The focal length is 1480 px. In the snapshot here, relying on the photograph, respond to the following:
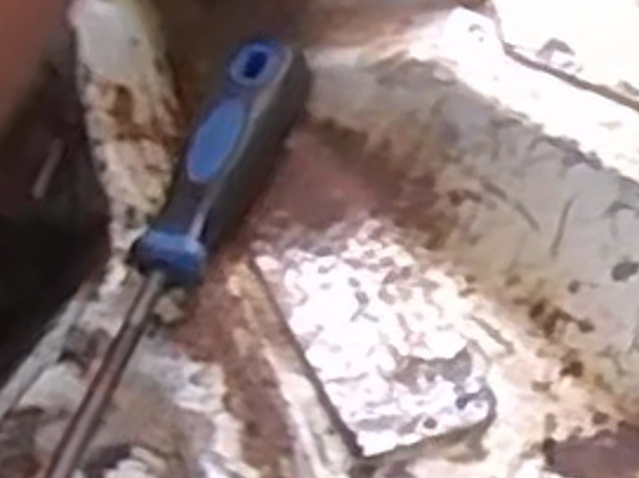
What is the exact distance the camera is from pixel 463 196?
0.497 meters

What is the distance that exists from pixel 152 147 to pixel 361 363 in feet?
0.350

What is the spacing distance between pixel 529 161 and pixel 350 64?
7.4 cm

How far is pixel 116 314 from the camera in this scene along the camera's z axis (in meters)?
0.460

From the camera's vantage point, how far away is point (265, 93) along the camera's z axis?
0.500 m

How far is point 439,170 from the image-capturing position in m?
0.502

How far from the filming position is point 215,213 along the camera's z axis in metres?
0.474

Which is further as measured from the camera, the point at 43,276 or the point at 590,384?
the point at 43,276

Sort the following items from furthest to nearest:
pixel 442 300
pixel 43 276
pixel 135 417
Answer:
pixel 43 276
pixel 442 300
pixel 135 417

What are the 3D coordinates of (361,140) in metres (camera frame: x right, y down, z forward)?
(0.015, -0.034, 0.520)

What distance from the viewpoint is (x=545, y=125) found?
489 millimetres

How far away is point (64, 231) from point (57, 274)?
17 millimetres

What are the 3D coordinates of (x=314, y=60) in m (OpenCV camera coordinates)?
(-0.002, -0.062, 0.520)

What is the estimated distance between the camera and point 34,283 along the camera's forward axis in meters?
0.544

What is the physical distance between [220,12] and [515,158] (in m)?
0.137

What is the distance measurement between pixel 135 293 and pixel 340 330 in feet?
0.217

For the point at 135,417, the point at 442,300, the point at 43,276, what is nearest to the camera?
the point at 135,417

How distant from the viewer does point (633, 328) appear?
18.26 inches

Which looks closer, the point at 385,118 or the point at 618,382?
the point at 618,382

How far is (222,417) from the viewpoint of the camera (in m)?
0.441

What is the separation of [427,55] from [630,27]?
3.64 inches

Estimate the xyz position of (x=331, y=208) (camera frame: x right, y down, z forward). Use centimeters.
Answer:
(0.4, -1.0, 50.7)

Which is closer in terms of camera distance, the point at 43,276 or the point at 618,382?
the point at 618,382
